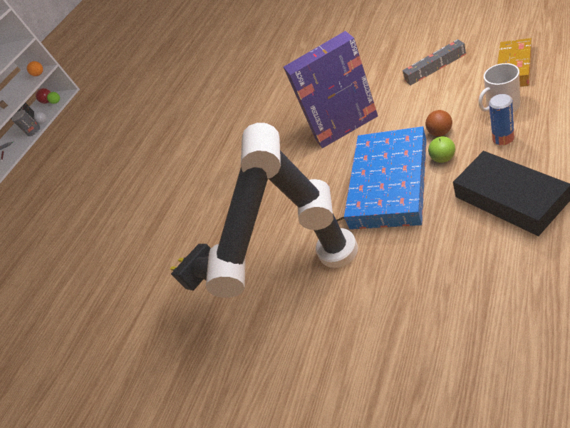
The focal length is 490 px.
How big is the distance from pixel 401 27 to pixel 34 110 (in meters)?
1.91

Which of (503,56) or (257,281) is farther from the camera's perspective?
(503,56)

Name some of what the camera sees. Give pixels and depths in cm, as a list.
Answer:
- box [434,62]: 154.7 cm

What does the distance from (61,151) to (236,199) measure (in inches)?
59.58

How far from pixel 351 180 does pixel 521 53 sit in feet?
2.08

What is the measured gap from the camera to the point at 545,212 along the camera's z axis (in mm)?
1052

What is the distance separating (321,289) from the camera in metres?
1.21

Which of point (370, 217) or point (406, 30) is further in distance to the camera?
point (406, 30)

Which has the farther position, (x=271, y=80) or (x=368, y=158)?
(x=271, y=80)

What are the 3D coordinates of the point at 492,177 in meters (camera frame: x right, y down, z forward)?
(0.492, -0.087, 1.160)

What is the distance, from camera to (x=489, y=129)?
133.6 centimetres

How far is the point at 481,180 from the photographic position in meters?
1.17

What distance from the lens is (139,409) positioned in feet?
3.91

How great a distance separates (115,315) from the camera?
1423mm

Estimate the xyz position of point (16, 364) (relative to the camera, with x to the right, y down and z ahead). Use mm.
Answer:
(-795, 444, 1450)

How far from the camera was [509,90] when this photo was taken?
4.217 ft

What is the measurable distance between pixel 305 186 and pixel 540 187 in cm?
52.8

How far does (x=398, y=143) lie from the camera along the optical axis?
1.35 metres
